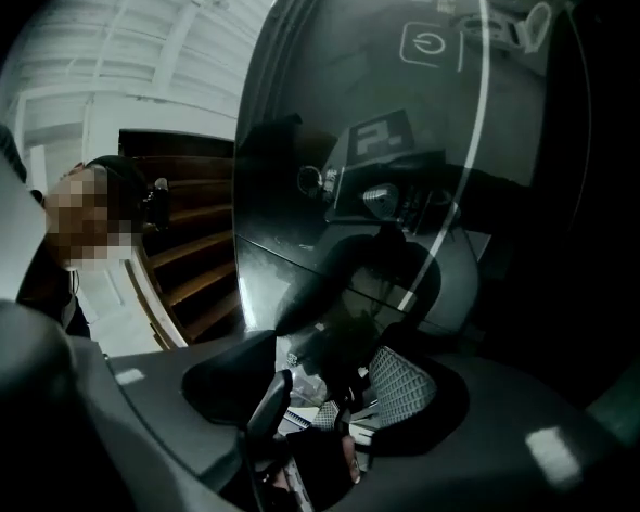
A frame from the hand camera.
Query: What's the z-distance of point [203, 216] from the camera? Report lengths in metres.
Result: Somewhere near 1.180 m.
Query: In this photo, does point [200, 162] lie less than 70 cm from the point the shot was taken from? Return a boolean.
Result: false
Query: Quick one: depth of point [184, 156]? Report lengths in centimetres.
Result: 103.6 cm.
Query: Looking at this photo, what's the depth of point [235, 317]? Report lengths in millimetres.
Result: The depth is 1318 mm.
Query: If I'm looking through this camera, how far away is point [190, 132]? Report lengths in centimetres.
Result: That's 96.3 cm.
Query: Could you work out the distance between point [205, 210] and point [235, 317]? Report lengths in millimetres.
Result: Best guess: 964 mm.
